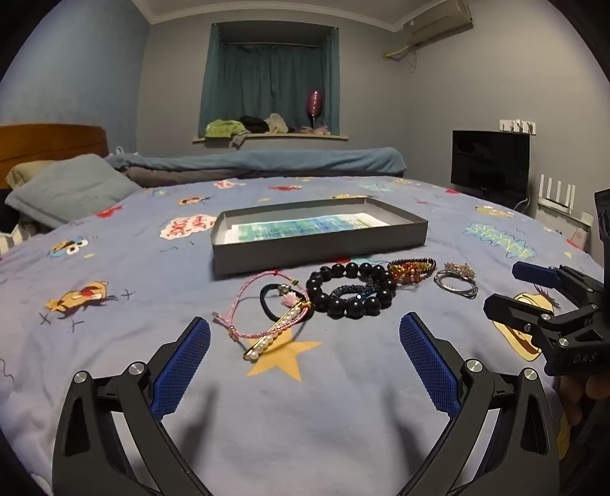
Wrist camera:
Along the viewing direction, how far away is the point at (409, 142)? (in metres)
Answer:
2.23
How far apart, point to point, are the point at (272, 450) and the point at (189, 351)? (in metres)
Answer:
0.07
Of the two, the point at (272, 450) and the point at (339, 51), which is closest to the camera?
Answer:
point at (272, 450)
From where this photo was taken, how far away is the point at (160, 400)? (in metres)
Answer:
0.05
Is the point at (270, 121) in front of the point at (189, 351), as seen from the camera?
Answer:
no
